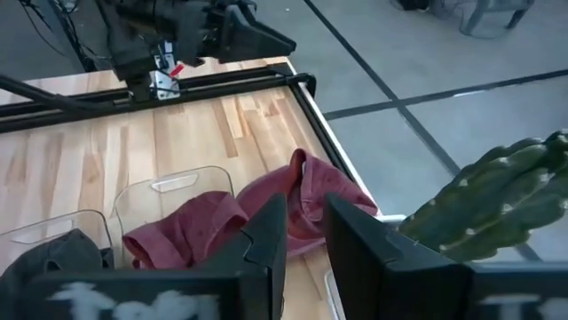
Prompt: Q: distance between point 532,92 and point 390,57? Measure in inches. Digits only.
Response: 45.8

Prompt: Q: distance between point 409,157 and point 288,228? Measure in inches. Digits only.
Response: 60.7

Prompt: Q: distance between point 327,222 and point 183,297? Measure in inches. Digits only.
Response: 3.0

